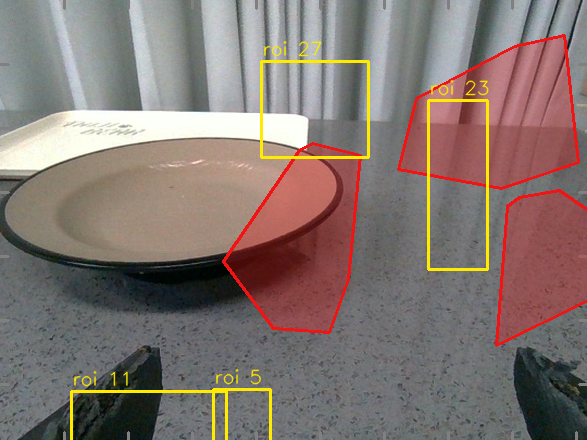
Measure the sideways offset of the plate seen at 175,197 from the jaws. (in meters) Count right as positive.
-0.106
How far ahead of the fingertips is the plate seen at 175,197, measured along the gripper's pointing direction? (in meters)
0.257
